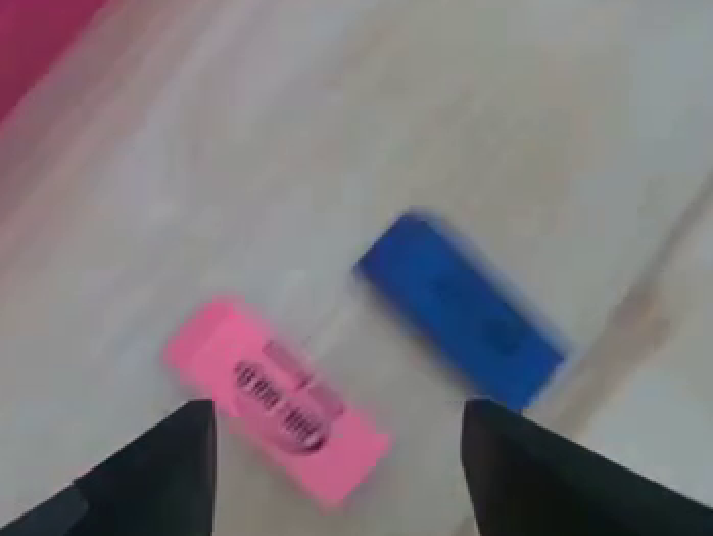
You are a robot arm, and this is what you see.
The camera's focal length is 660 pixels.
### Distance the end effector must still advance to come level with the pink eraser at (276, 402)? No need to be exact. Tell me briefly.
0.03 m from the fingertips.

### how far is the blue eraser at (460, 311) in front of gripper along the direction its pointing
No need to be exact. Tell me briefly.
Looks like 0.04 m.

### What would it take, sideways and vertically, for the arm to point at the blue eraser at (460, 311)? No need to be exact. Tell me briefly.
The offset is 0.03 m right and 0.01 m up.

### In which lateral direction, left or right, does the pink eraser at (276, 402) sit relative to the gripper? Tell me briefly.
Hmm, left.

